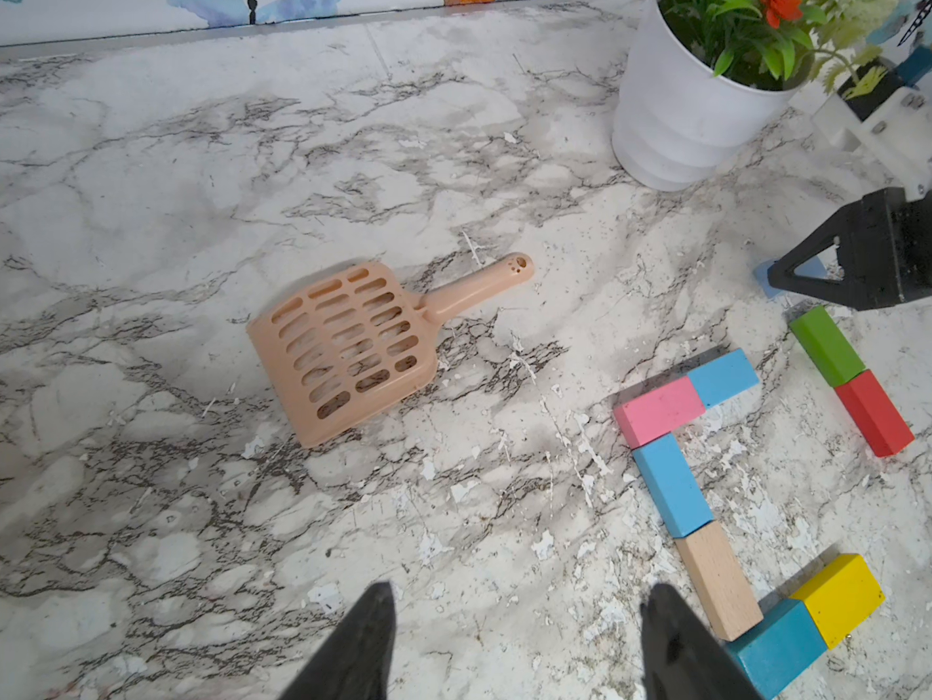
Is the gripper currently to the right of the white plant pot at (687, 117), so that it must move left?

No.

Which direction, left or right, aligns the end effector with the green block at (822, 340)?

right

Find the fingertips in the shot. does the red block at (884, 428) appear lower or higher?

Higher.

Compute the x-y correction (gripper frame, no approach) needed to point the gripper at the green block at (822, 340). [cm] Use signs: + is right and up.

(25.4, -7.1)

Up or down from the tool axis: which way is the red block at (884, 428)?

down

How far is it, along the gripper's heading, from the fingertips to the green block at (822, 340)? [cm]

26.7

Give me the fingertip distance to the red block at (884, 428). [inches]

15.2

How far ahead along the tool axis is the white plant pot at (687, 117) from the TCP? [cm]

29.5

